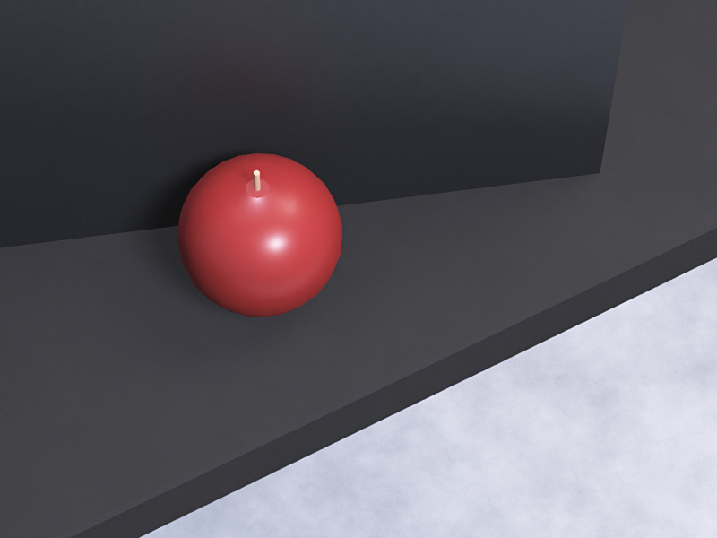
Q: the depth at the point at (2,198)?
A) 0.17 meters B) 0.86 meters C) 0.29 meters D) 0.50 meters
A: B)
Q: Can you tell me which is farther away, the point at (408,505) or the point at (500,73)?
A) the point at (500,73) B) the point at (408,505)
A: B)
Q: How much more distant from the viewpoint is the point at (691,406) than the point at (67,495)?
A) 0.29 meters B) 0.17 meters C) 0.50 meters D) 0.86 meters
A: D)
Q: Straight-line distance, the point at (52,98) to the point at (67,495)?
A) 0.34 meters B) 0.16 meters
A: B)
Q: The point at (519,229) — depth?
A) 0.89 meters B) 0.46 meters
A: A)
Q: does the point at (52,98) exceed 2 meters in distance from the camera
A) Yes B) No
A: B)
